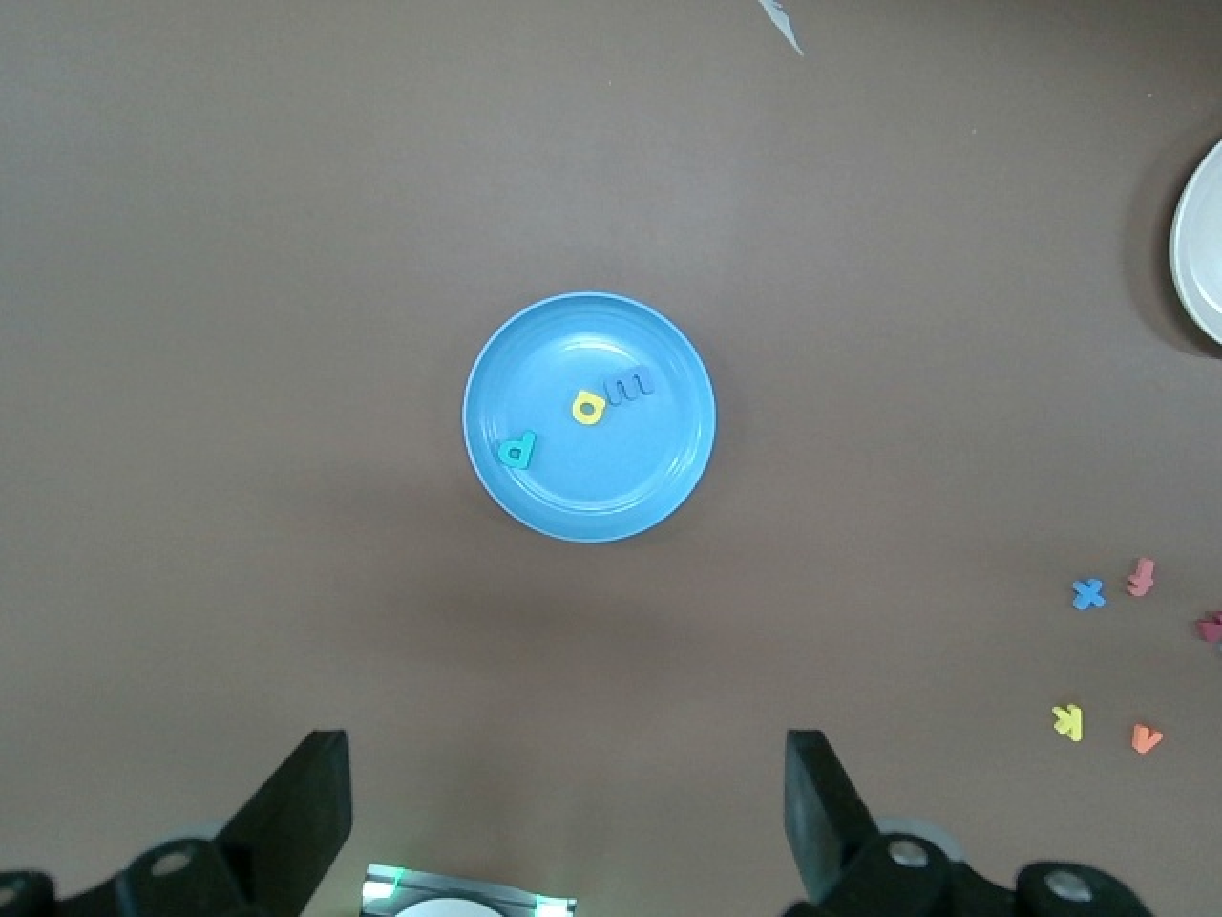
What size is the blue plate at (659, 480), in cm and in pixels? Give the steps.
Physical size ≈ 19.9 cm
Edge pixels: (463, 418), (716, 418)
Apparent size = 716 - 463 = 253 px
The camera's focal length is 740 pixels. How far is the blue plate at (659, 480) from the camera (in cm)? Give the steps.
Distance = focal length * physical size / apparent size = 740 * 19.9 / 253 = 58.2 cm
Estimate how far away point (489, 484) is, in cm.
58.7
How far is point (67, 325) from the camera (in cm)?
58.0
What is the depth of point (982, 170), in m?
0.58
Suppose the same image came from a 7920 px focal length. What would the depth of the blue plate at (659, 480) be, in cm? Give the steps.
Distance = focal length * physical size / apparent size = 7920 * 19.9 / 253 = 623.0 cm
